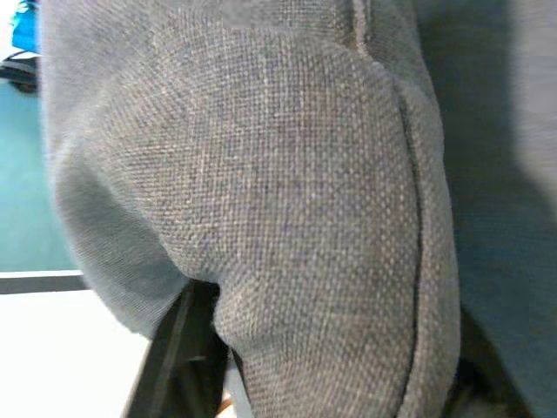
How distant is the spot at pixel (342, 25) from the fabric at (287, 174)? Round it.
About 3 cm.

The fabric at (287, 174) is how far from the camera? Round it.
About 6 cm.

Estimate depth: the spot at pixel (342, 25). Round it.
About 6 cm.

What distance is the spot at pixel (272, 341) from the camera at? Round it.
About 6 cm.

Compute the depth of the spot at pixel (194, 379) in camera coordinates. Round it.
About 7 cm.

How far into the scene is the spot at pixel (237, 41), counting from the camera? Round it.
About 6 cm.

